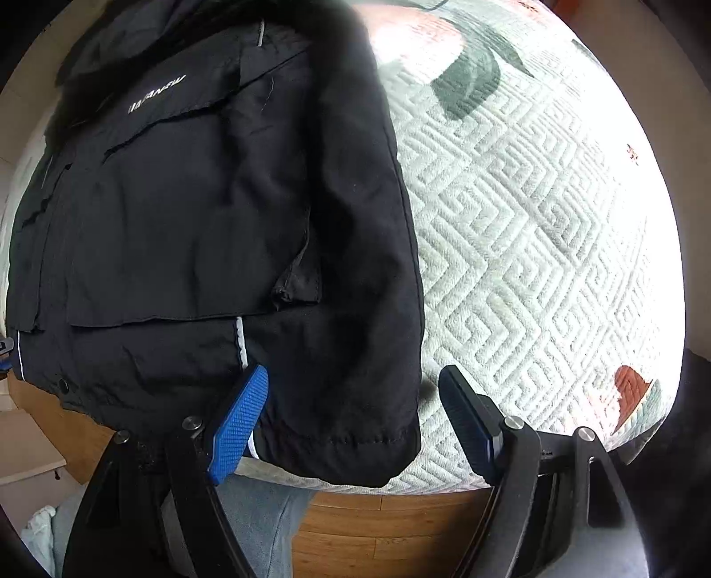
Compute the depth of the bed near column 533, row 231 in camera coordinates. 0.112 meters
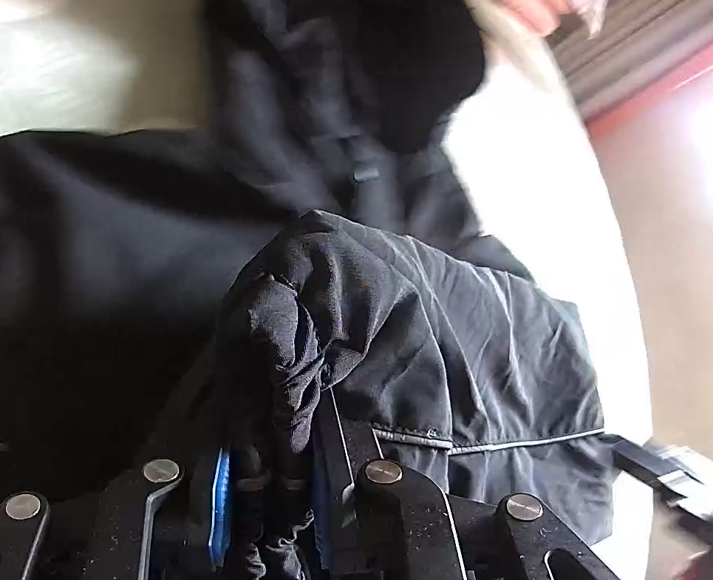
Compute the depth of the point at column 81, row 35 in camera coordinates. 0.221 meters
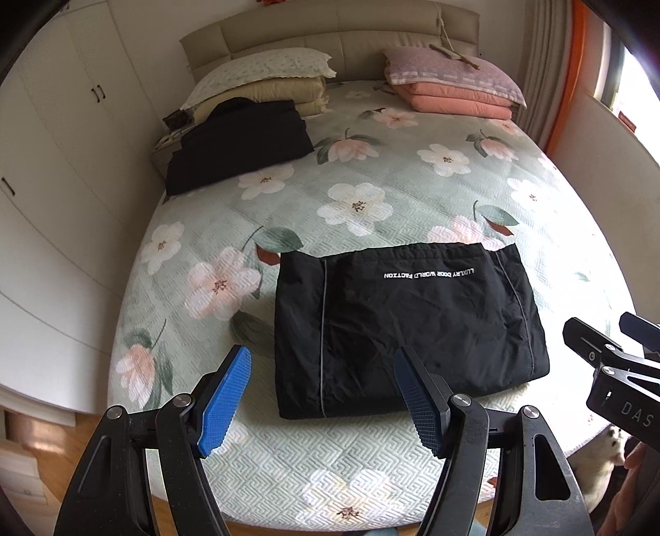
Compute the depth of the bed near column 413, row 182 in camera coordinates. 0.711 meters
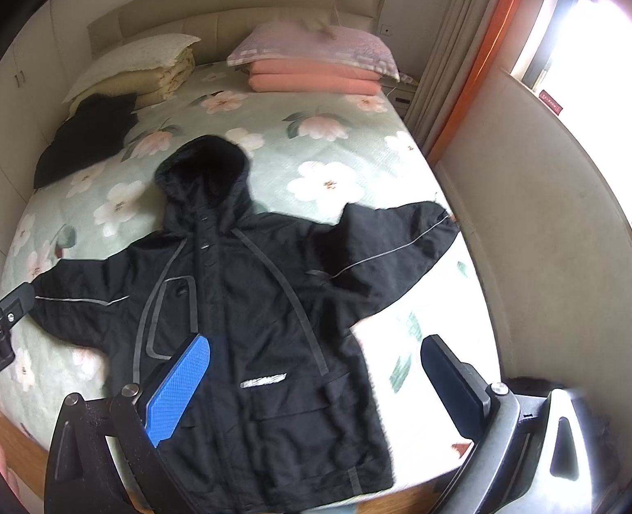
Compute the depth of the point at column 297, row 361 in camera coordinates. 0.431 meters
